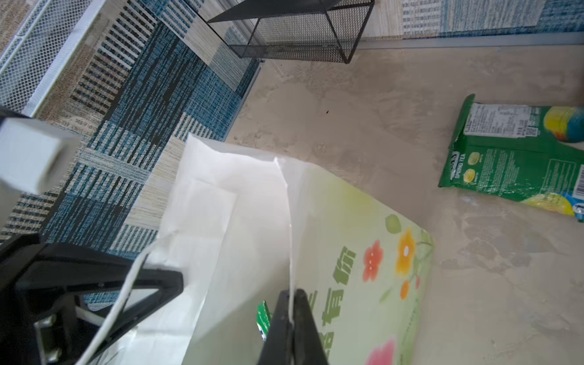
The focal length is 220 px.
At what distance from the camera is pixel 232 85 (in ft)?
2.316

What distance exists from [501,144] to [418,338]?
0.859ft

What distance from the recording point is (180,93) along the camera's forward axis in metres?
0.599

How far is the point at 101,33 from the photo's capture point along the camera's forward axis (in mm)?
452

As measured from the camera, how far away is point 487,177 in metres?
0.290

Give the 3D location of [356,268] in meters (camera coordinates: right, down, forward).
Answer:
(0.040, 0.050, 0.138)

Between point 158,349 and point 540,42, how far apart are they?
589 millimetres

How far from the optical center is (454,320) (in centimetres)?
28.5

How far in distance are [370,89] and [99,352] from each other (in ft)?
1.639

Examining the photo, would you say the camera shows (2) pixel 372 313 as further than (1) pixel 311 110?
No

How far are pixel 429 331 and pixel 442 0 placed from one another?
48.8cm

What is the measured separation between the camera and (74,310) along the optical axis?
0.431 feet

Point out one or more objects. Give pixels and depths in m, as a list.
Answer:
- green packet [519, 165]: 0.275 m

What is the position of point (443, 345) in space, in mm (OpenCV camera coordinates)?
(190, 191, 284)

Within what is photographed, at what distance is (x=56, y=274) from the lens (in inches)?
4.85

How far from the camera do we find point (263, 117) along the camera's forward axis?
59.2cm

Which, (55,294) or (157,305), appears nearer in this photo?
(55,294)

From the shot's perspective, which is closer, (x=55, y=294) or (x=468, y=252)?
(x=55, y=294)
